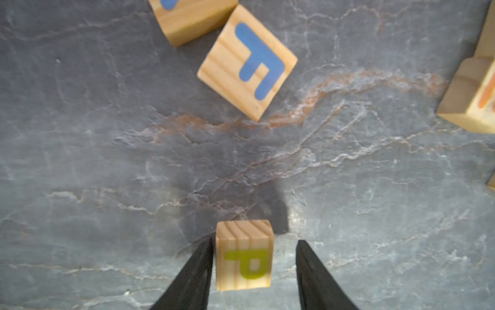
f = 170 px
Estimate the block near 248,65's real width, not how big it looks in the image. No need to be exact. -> around 30 mm
